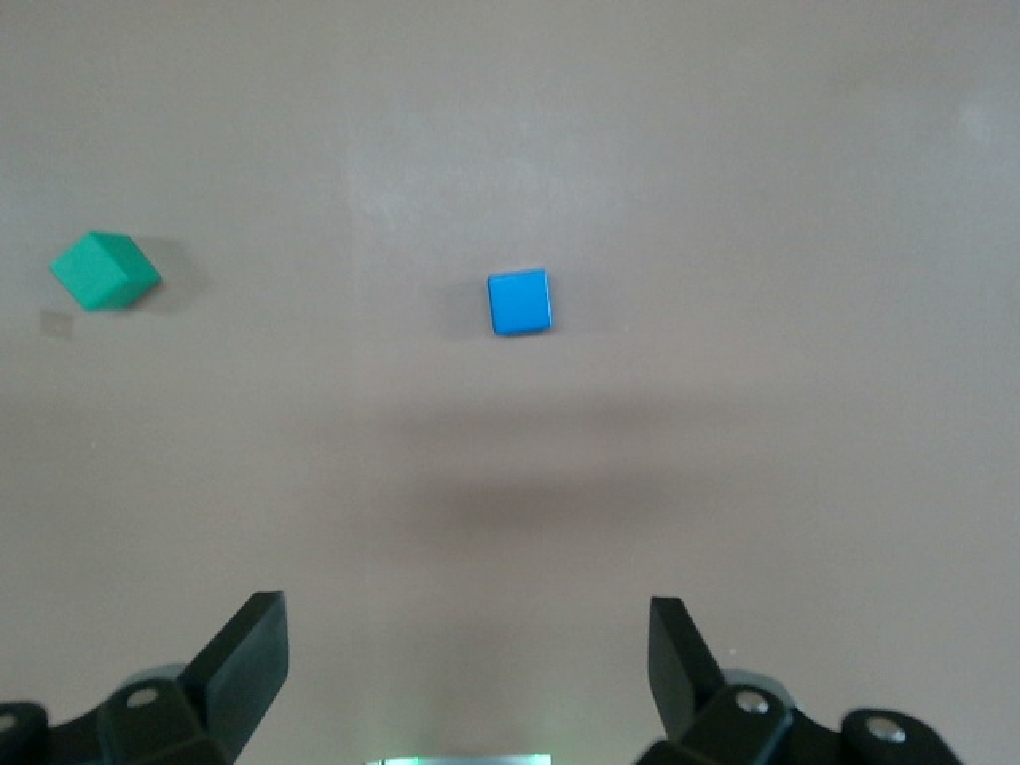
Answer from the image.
Of the green cube at (x=104, y=270) and the blue block at (x=518, y=295), the smaller one in real life is the blue block.
For the blue block at (x=518, y=295) to get to the green cube at (x=104, y=270), it must be dragged across the image to the left.
